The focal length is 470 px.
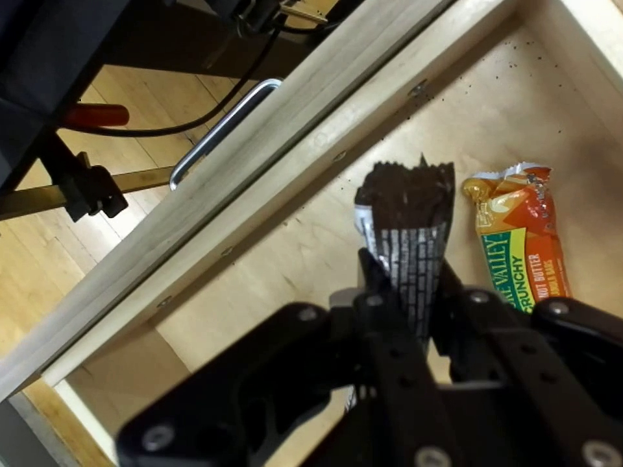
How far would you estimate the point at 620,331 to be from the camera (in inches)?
4.30

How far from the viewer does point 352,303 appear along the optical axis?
133 millimetres

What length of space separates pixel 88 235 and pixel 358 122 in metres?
1.269

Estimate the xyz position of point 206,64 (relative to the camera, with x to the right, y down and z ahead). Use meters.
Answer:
(-0.125, -0.202, 0.565)

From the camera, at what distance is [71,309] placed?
269 mm

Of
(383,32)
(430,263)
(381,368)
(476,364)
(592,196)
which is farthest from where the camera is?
(592,196)

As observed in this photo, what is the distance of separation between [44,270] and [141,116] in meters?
0.587

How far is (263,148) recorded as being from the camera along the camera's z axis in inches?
8.20

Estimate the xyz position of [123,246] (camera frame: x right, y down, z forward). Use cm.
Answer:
(-9.7, 0.6, 24.5)

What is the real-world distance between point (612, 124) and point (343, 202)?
157 millimetres

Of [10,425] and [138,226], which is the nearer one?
[138,226]

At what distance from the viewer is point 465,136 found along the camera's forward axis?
282 mm

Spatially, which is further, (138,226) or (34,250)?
(34,250)

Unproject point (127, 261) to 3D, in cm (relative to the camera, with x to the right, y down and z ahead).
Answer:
(-9.6, 1.4, 24.7)

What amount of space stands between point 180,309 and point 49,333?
0.374ft

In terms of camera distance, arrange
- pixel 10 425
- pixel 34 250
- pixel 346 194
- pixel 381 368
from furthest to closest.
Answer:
pixel 10 425 > pixel 34 250 > pixel 346 194 > pixel 381 368

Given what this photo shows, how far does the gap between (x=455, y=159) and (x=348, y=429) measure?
0.232 meters

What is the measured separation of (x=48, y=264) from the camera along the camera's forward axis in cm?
138.3

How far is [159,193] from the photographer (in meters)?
1.203

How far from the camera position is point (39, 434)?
1581 mm

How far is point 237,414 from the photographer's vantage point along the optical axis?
0.088 meters

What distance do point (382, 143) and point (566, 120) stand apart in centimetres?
10.4

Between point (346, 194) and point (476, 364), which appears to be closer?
point (476, 364)
